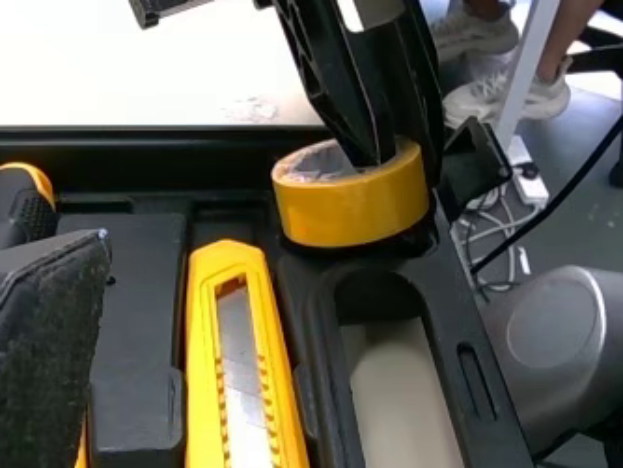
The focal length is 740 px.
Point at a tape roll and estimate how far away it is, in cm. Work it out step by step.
Position in the image: (338, 204)
Edge pixels: (278, 204), (423, 179)
Size in the image = √((423 − 278)² + (204 − 179)²) = 147 px
True size ≈ 4.5 cm
Depth = focal length × true size / size in the image = 740 × 4.5 / 147 = 22.7 cm
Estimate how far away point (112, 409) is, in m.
0.188
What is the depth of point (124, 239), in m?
0.236
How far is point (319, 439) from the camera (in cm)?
18.8
